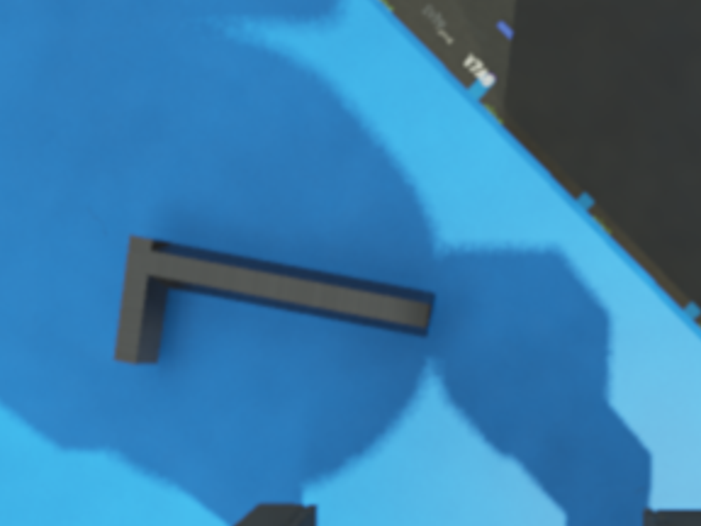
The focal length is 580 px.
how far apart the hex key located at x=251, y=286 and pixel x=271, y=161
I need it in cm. 2.8 cm.
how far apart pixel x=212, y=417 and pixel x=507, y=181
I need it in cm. 8.3 cm.
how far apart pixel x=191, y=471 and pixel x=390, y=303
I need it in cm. 6.2 cm.
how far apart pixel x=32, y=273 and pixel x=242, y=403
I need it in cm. 5.5 cm.
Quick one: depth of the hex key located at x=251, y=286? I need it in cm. 12.3 cm.
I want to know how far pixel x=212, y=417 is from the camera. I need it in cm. 13.3 cm.
